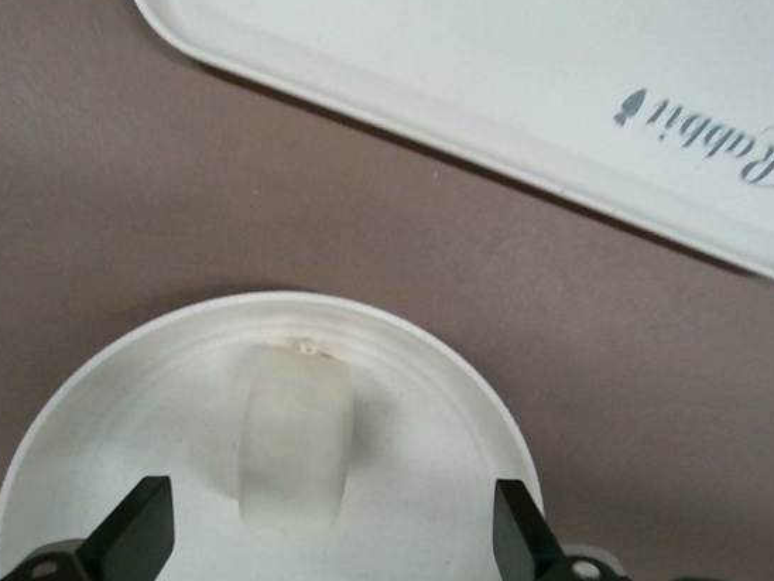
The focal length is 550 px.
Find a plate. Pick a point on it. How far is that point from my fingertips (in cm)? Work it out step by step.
Where the fingertips would meet: at (333, 511), depth: about 16.4 cm
Plate: at (401, 566), depth: about 22.3 cm
Ahead = object depth - fingertip depth = 22.3 - 16.4 = 5.9 cm
Right of the fingertips: about 2.4 cm
Down from the fingertips: about 4.5 cm
Distance = sqrt(ahead^2 + right^2 + down^2) = sqrt(5.9^2 + 2.4^2 + 4.5^2) = 7.8 cm
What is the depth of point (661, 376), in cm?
23.0
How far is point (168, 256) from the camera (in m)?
0.202
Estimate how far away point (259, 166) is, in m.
0.202
